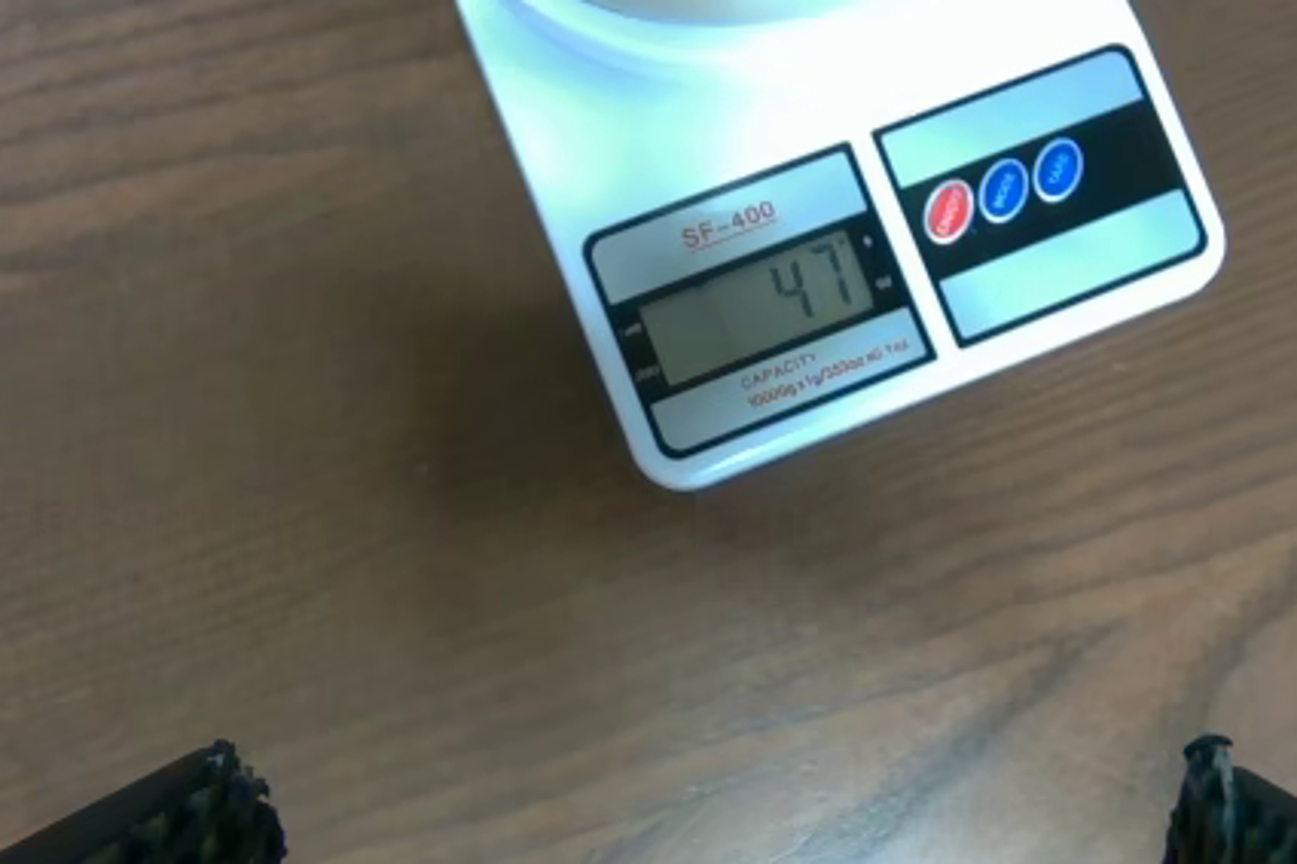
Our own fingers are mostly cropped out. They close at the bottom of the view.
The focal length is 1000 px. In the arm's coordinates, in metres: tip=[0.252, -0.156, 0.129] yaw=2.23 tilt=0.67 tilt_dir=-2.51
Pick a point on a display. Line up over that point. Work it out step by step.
Display: pixel (791, 291)
Spot straight below the gripper: (702, 742)
Gap right in the picture: about 0.018 m
Gap up in the picture: about 0.101 m
Picture right, in the arm's axes = (cos(yaw), sin(yaw)) = (cos(2.23), sin(2.23)) = (-0.612, 0.790)
Picture up, in the arm's axes = (-sin(yaw), cos(yaw)) = (-0.790, -0.612)
Move = gap right * picture right + gap up * picture up = 0.018 * (-0.612, 0.790) + 0.101 * (-0.790, -0.612) = (-0.091, -0.048) m
Target = tip + move = (0.252, -0.156) + (-0.091, -0.048) = (0.161, -0.204) m
Length of the move = sqrt((-0.091)^2 + (-0.048)^2) = 0.103 m
Already lined up (within 0.02 m)? 0.103 >= 0.02, so no
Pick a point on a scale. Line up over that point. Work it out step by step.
Scale: pixel (874, 193)
Spot straight below the gripper: (702, 742)
Gap right in the picture: about 0.038 m
Gap up in the picture: about 0.125 m
Picture right, in the arm's axes = (cos(yaw), sin(yaw)) = (cos(2.23), sin(2.23)) = (-0.612, 0.790)
Picture up, in the arm's axes = (-sin(yaw), cos(yaw)) = (-0.790, -0.612)
Move = gap right * picture right + gap up * picture up = 0.038 * (-0.612, 0.790) + 0.125 * (-0.790, -0.612) = (-0.122, -0.046) m
Target = tip + move = (0.252, -0.156) + (-0.122, -0.046) = (0.130, -0.202) m
Length of the move = sqrt((-0.122)^2 + (-0.046)^2) = 0.130 m
Already lined up (within 0.02 m)? 0.130 >= 0.02, so no
